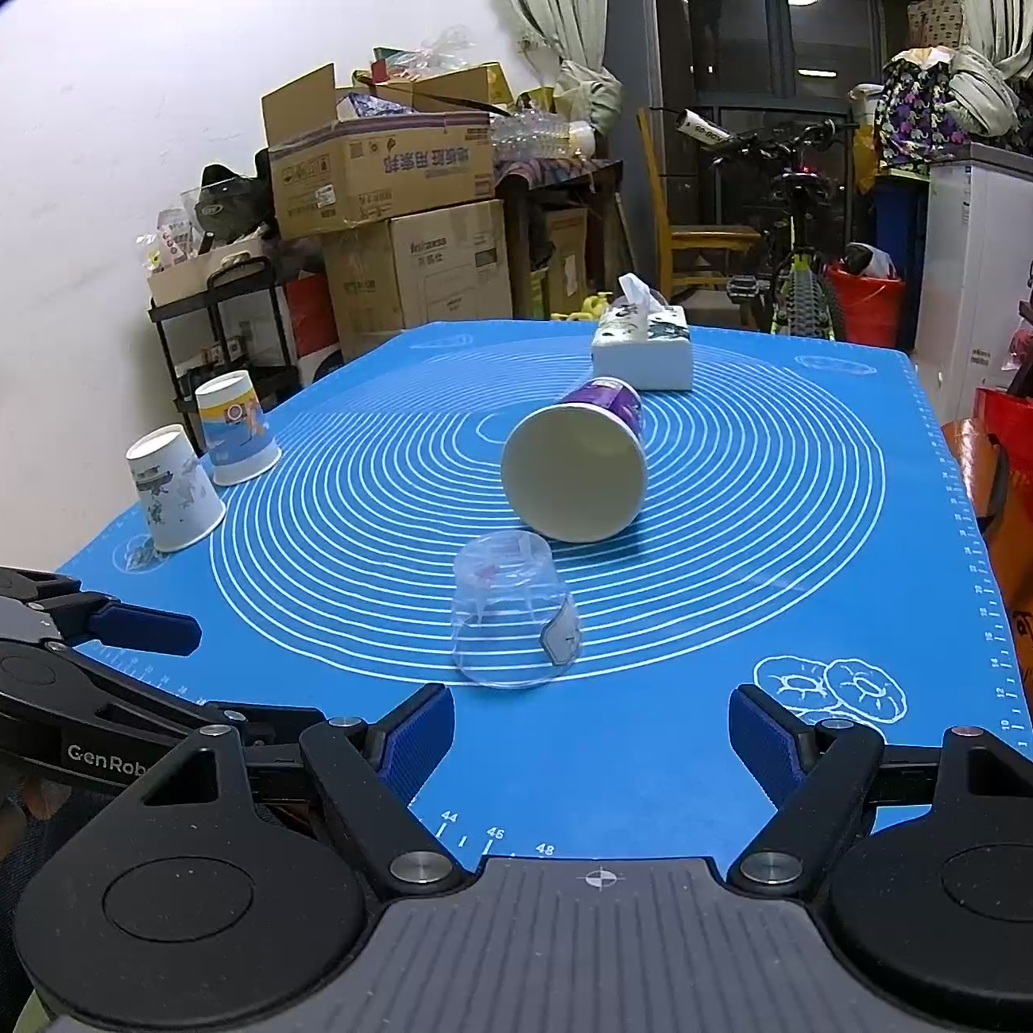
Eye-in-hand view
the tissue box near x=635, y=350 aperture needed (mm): 87
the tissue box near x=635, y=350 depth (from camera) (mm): 496
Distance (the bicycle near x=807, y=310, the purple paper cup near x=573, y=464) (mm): 667
